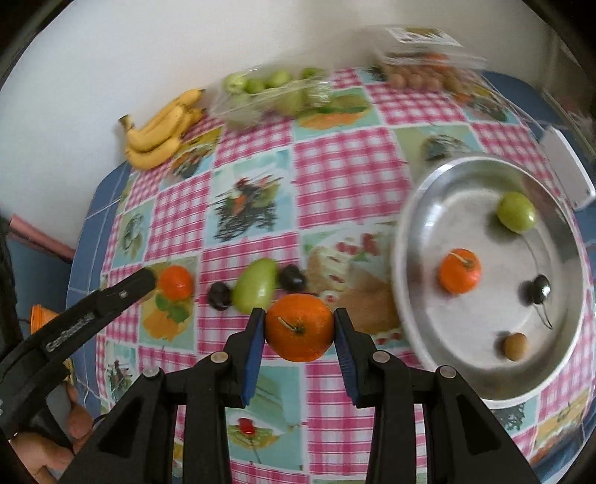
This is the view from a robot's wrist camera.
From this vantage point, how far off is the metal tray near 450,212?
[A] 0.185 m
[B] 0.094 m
A

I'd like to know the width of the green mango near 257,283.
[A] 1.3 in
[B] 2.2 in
A

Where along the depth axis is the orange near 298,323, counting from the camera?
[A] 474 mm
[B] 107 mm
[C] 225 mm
B

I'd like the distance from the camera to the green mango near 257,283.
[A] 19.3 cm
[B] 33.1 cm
A

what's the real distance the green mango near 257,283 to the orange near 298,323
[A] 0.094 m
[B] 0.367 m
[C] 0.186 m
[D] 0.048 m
A

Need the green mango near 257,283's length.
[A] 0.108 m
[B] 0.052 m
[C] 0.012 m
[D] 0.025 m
B

